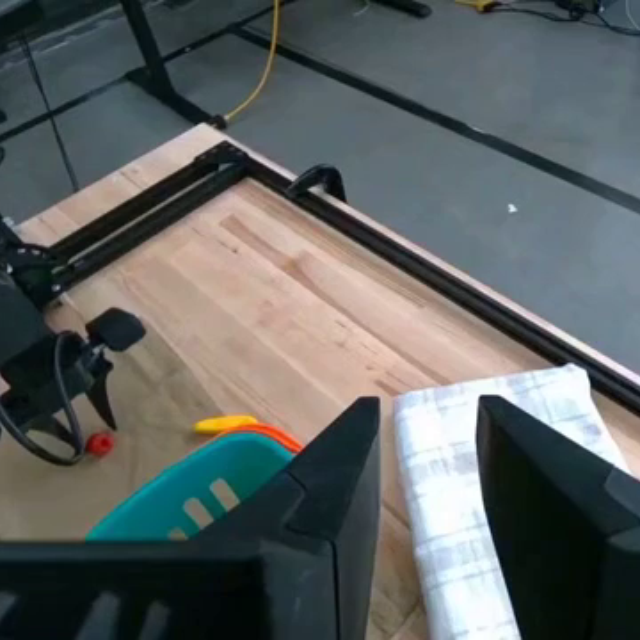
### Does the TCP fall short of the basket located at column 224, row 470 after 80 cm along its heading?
No

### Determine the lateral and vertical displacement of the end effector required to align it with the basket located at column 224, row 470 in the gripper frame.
Left 14.7 cm; down 24.1 cm

